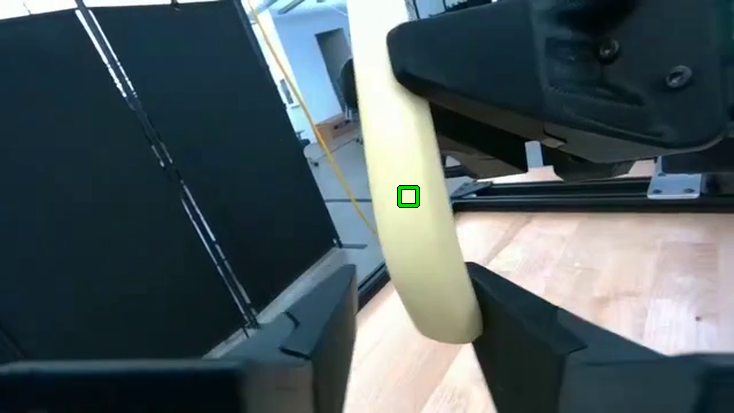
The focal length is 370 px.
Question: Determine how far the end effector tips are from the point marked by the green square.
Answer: That's about 36mm.

